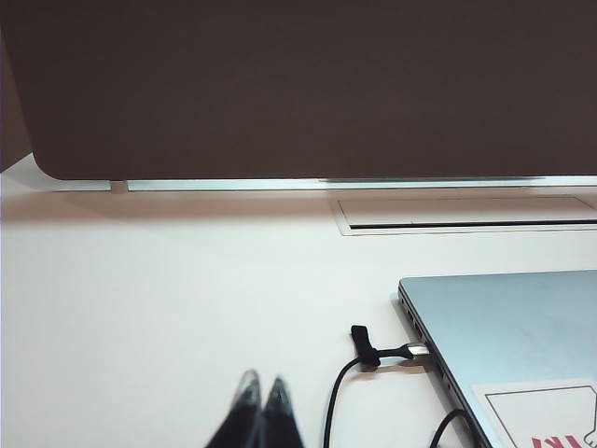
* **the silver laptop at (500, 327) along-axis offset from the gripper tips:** 7.8 inches
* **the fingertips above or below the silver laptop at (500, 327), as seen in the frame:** below
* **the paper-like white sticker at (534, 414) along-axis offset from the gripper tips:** 4.4 inches
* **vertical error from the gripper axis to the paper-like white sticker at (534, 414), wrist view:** 6.1 inches down
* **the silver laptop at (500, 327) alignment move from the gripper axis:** 6.4 inches right, 6.3 inches down
